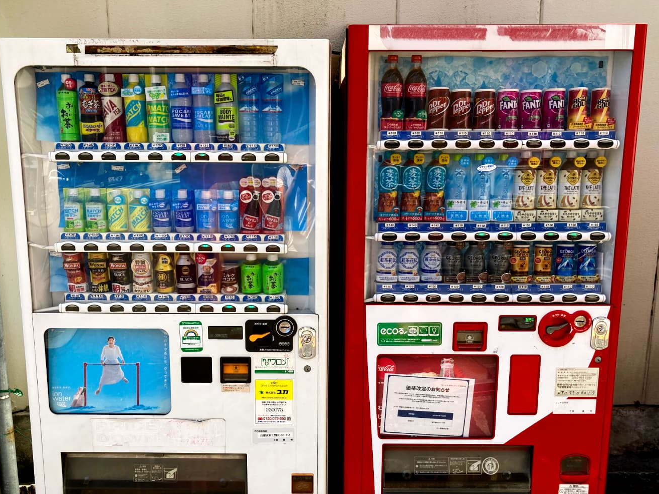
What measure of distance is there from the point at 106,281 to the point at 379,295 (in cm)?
132

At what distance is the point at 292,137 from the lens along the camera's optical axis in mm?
2136

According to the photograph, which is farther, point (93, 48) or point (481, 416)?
point (481, 416)

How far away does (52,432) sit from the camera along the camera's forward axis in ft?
6.82

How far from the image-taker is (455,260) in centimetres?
225

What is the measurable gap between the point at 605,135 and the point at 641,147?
1.15 m

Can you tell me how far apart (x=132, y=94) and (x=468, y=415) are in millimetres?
2184

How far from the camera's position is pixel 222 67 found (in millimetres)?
2021

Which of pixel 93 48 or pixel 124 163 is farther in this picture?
pixel 124 163

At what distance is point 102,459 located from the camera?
2.13 m

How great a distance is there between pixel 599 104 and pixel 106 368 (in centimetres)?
259

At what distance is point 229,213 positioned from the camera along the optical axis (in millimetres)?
2105

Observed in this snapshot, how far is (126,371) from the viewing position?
2130mm

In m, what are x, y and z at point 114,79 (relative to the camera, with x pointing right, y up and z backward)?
(-1.01, 0.78, -2.07)

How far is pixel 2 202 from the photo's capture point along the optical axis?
2.76 metres

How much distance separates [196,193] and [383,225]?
2.92 feet

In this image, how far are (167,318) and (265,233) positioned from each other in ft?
1.95

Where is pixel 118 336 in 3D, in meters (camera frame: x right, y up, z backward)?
(-1.01, -0.43, -2.12)

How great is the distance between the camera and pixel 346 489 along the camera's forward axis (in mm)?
2226

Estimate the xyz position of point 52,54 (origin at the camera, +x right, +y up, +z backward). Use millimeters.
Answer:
(-1154, 802, -1840)
